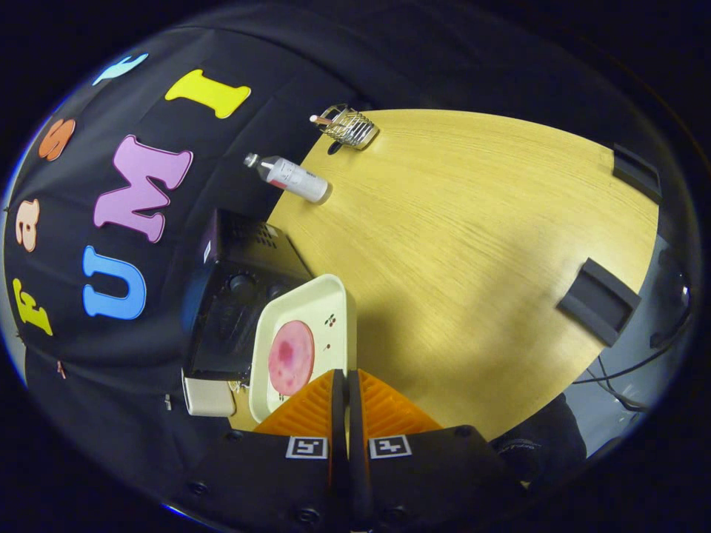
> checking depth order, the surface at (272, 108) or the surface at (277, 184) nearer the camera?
surface at (277, 184)
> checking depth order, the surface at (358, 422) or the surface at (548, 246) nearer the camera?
surface at (358, 422)
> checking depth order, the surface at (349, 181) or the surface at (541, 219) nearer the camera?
surface at (541, 219)
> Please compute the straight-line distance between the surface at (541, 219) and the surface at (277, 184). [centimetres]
44.7
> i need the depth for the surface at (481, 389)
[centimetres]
20.6
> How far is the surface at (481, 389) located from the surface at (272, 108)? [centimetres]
96.3
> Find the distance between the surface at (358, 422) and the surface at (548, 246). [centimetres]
25.2
